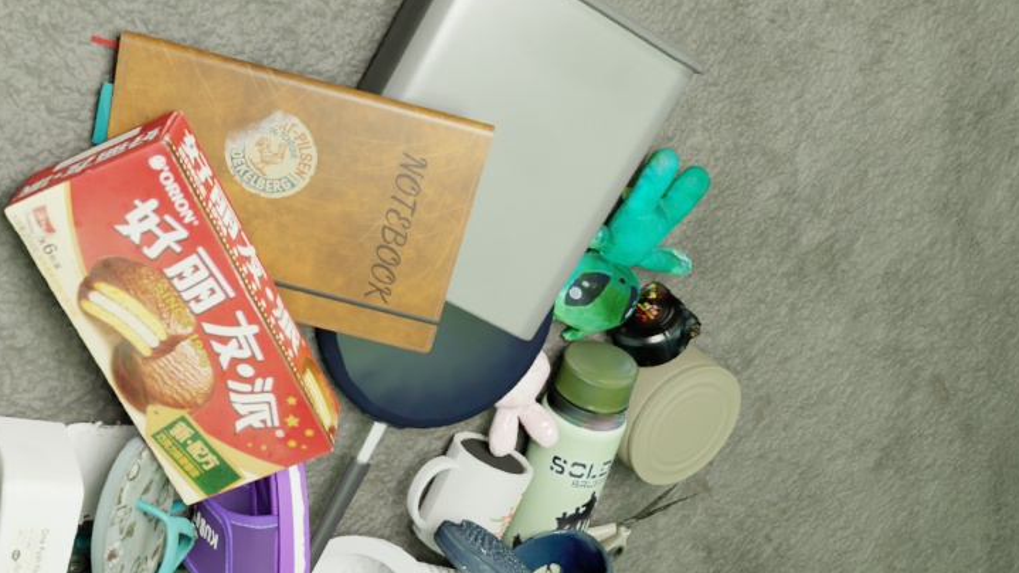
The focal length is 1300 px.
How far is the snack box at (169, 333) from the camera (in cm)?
83.6
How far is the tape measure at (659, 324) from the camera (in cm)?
113.4
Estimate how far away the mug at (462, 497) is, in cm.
111.5
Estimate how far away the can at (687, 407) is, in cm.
119.1
